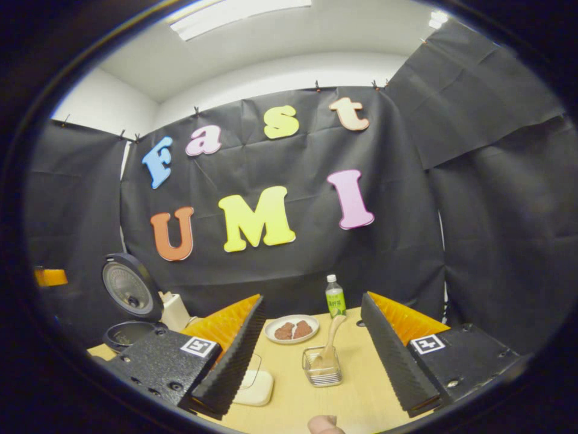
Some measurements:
pixel <286, 357> or pixel <353, 101> in front: pixel <286, 357>
depth at pixel <279, 155> (centimetres): 92.4
lens-to-pixel <404, 284> distance (centimetres): 77.8
measured depth of pixel <402, 100> (centimetres): 78.6
